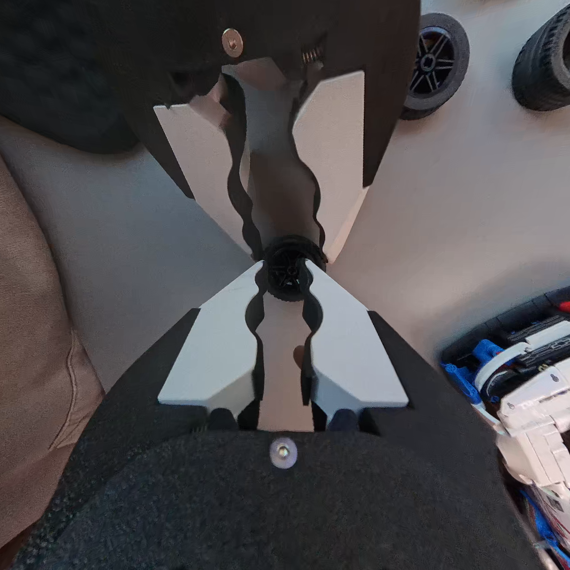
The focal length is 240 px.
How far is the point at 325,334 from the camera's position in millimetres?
83

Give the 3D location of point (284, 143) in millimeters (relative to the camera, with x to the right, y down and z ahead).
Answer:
(0, -90, 152)

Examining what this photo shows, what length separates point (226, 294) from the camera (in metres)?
0.103

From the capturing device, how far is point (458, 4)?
0.419 ft

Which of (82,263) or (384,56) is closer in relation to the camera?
(384,56)

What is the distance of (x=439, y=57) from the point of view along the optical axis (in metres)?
0.126

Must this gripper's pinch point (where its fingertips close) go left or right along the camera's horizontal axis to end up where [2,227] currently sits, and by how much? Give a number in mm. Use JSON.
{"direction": "left", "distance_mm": 175}

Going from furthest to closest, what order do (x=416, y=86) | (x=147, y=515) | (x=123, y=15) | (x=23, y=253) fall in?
(x=23, y=253) → (x=416, y=86) → (x=123, y=15) → (x=147, y=515)

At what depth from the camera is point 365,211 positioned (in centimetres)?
16.0

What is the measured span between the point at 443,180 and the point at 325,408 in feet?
0.517

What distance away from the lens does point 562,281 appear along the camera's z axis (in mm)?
164

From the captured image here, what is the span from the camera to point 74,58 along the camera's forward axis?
13.1 centimetres

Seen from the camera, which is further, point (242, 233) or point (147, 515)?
point (242, 233)

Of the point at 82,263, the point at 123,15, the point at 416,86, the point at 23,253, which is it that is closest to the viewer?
the point at 123,15

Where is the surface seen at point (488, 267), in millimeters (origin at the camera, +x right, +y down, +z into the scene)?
(140, -12, 164)

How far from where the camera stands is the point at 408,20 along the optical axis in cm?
6.2

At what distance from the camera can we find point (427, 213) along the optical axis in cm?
15.8

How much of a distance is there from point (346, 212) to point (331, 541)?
10.8cm

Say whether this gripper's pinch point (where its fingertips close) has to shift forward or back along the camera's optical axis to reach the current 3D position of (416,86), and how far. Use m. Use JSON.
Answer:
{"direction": "back", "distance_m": 0.023}

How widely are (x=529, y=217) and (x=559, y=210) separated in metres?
0.017

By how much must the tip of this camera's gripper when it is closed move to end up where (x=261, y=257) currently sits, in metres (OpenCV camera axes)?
(-0.016, -0.004, 0.005)

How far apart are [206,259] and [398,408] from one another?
0.153 meters

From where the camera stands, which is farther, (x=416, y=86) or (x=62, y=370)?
(x=62, y=370)

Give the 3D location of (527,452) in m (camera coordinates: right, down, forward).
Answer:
(0.150, 0.103, 0.147)

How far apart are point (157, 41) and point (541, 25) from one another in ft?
0.644

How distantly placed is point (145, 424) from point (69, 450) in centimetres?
23.4

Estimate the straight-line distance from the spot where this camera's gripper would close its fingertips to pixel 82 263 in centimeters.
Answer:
15.8
